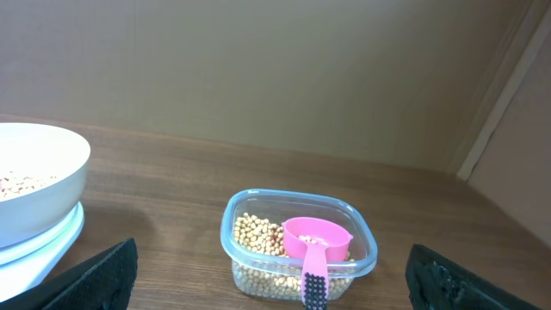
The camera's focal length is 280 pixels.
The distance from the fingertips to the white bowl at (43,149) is 36.7 cm.
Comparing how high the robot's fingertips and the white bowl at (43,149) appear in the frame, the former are lower.
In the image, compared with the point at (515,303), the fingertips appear higher.
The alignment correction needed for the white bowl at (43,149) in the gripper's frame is 27.8 cm left and 6.2 cm down.
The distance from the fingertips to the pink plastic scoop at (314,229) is 25.9 cm.
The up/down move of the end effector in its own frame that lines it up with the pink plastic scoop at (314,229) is 15.4 cm down.
